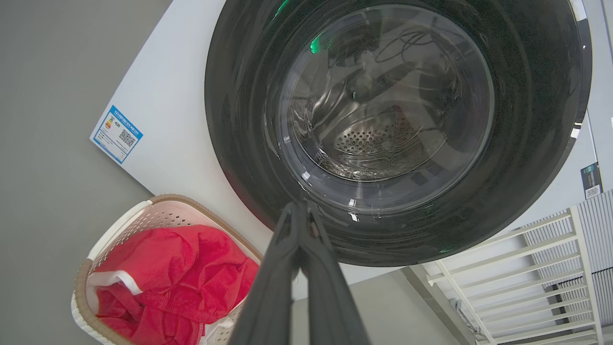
depth excess of the point at (x=456, y=133) over the point at (x=234, y=54):
58 mm
depth excess of the point at (x=81, y=109) over the point at (x=451, y=166):
97 mm
closest to lens, the point at (x=153, y=125) or the point at (x=372, y=287):
the point at (x=153, y=125)
